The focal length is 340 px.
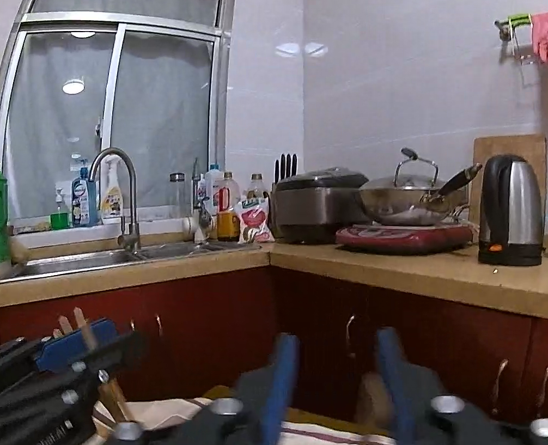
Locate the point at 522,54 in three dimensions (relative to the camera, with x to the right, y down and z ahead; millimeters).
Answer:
(758, -585, 760)

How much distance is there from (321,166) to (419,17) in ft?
2.830

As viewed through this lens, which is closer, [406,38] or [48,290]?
[48,290]

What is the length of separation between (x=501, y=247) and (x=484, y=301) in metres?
0.179

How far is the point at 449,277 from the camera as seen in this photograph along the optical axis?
496 millimetres

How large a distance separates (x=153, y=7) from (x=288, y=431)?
1.961 m

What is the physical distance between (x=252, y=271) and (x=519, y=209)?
0.701 m

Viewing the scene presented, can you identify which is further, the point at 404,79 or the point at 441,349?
the point at 404,79

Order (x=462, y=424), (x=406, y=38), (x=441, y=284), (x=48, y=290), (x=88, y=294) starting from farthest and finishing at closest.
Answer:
(x=406, y=38)
(x=88, y=294)
(x=48, y=290)
(x=441, y=284)
(x=462, y=424)

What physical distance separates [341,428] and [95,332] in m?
0.402

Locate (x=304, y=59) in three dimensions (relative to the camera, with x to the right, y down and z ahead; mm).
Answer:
(137, -923, 1726)

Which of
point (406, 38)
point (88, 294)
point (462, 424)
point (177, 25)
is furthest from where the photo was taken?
point (177, 25)

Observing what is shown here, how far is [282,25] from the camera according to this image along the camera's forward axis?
1667 millimetres

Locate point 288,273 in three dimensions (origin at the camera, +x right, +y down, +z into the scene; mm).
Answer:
(39, 138, 907)

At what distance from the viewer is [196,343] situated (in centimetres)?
83.7

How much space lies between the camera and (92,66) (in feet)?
4.275

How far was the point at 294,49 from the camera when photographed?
1.715 m

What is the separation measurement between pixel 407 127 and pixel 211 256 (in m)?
0.873

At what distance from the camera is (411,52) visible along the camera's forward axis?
1150mm

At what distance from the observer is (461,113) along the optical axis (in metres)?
0.991

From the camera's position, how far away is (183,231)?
4.510 ft

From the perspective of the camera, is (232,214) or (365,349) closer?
(365,349)

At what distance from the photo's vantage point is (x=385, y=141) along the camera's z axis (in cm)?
129.3
